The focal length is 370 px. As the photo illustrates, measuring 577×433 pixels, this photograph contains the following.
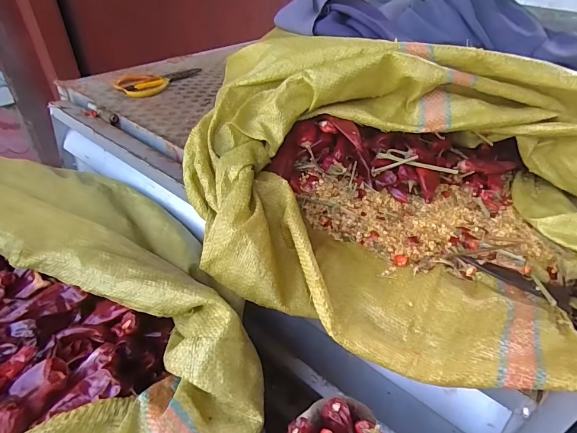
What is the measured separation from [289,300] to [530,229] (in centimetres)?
30.6

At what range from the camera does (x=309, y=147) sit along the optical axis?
471 millimetres

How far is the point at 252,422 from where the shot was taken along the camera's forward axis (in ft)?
1.029

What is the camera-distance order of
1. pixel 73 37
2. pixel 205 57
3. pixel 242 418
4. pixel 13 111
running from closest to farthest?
pixel 242 418
pixel 205 57
pixel 73 37
pixel 13 111

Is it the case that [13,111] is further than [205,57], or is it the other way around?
[13,111]

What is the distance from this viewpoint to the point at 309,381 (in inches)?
20.07

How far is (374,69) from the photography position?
1.382 ft

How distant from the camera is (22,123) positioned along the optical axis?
1.753 m

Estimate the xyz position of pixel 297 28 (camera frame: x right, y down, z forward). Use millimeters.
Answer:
(16, -342, 674)

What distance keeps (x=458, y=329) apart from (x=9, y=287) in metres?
0.479

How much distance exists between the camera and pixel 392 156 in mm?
466

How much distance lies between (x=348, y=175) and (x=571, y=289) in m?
0.266

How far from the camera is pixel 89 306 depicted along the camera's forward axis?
427mm

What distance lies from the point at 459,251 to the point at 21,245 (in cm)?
49.0

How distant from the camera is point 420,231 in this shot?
427mm

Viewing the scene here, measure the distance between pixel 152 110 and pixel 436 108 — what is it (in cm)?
50.8

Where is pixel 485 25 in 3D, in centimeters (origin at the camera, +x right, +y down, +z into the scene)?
(33.3, -32.2, 62.5)

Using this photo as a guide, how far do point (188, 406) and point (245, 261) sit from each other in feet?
0.439

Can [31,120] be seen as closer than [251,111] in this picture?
No

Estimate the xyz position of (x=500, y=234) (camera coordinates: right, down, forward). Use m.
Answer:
(0.244, 0.021, 0.426)

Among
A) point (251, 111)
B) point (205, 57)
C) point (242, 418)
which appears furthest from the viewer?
point (205, 57)

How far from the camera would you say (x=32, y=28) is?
4.462ft

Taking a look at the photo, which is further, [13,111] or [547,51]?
[13,111]
